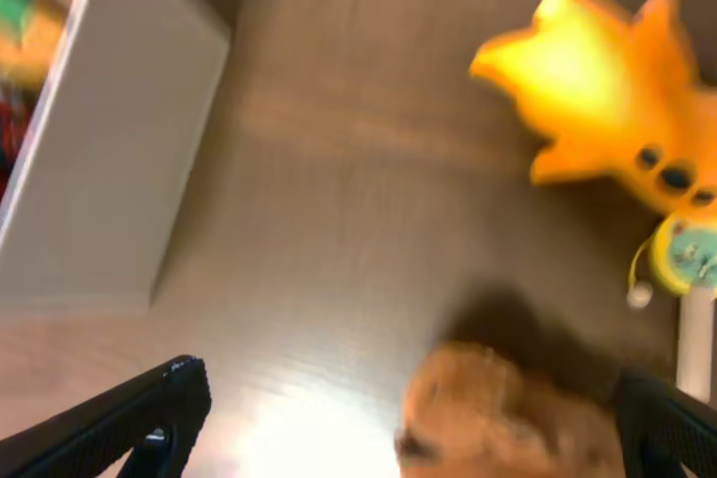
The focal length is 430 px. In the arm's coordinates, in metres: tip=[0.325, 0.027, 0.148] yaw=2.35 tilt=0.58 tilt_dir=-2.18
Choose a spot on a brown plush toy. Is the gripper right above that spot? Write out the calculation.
Brown plush toy: pixel (494, 424)
Going straight down, the gripper lands at: (440, 334)
Error right in the image: about 0.025 m
Error up in the image: about -0.029 m
Image right, in the arm's axes = (cos(yaw), sin(yaw)) = (cos(2.35), sin(2.35)) = (-0.703, 0.711)
Image up, in the arm's axes = (-sin(yaw), cos(yaw)) = (-0.711, -0.703)
Move = error right * image right + error up * image up = 0.025 * (-0.703, 0.711) + (-0.029) * (-0.711, -0.703) = (0.003, 0.038) m
Target = tip + move = (0.325, 0.027) + (0.003, 0.038) = (0.328, 0.065) m
Distance to move = sqrt(0.003^2 + 0.038^2) = 0.038 m
Lined up (within 0.02 m)? 0.038 >= 0.02, so no
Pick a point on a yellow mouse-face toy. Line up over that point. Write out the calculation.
Yellow mouse-face toy: pixel (594, 71)
Going straight down, the gripper lands at: (440, 334)
Error right in the image: about 0.075 m
Error up in the image: about 0.124 m
Image right, in the arm's axes = (cos(yaw), sin(yaw)) = (cos(2.35), sin(2.35)) = (-0.703, 0.711)
Image up, in the arm's axes = (-sin(yaw), cos(yaw)) = (-0.711, -0.703)
Move = error right * image right + error up * image up = 0.075 * (-0.703, 0.711) + 0.124 * (-0.711, -0.703) = (-0.141, -0.034) m
Target = tip + move = (0.325, 0.027) + (-0.141, -0.034) = (0.184, -0.007) m
Distance to move = sqrt((-0.141)^2 + (-0.034)^2) = 0.145 m
Lined up before moving (within 0.02 m)? 0.145 >= 0.02, so no
